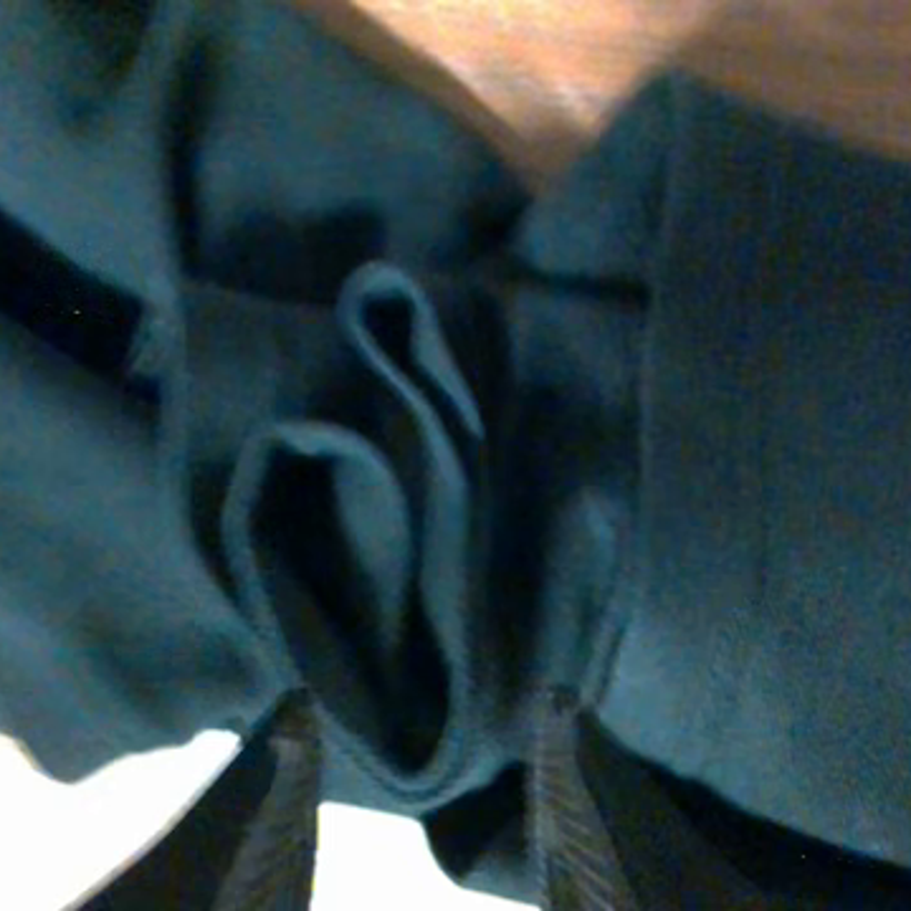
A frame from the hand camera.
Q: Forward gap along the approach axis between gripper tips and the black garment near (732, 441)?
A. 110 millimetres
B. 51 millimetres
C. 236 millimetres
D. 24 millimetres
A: B
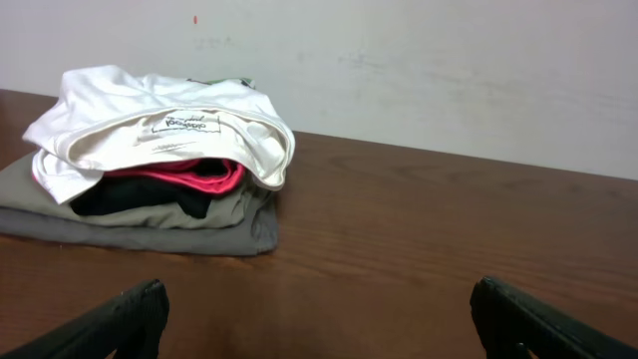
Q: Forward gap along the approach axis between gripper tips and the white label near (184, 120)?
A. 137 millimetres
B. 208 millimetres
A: B
